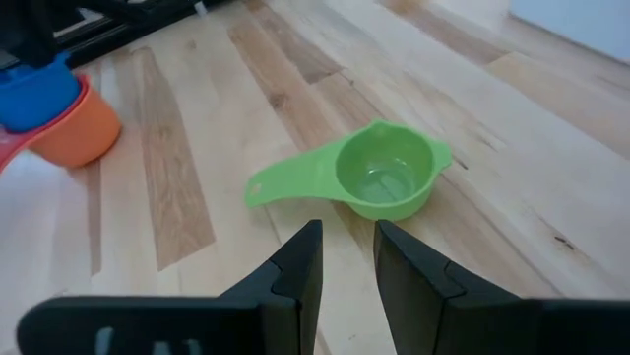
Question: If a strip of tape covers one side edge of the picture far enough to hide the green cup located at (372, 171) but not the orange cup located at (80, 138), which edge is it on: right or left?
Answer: right

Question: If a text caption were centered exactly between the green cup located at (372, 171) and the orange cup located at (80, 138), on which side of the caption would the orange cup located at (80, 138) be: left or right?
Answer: left

